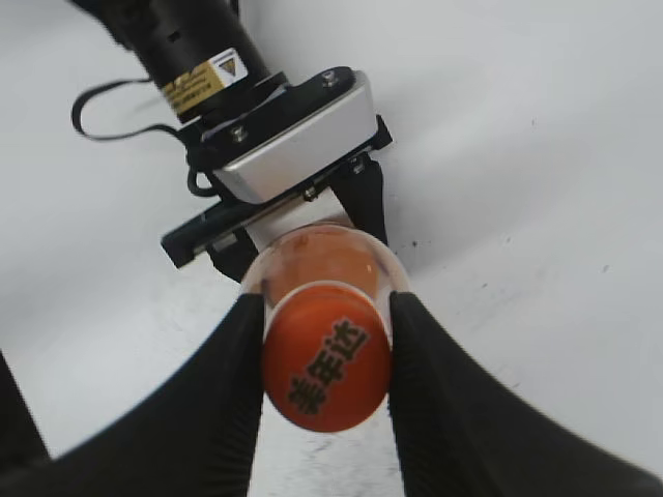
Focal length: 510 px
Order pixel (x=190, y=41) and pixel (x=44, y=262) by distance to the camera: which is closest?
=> pixel (x=190, y=41)
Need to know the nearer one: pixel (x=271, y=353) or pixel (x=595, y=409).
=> pixel (x=271, y=353)
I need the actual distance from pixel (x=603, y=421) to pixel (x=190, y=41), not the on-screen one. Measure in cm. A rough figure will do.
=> 35
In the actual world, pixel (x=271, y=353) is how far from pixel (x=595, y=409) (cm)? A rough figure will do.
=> 32
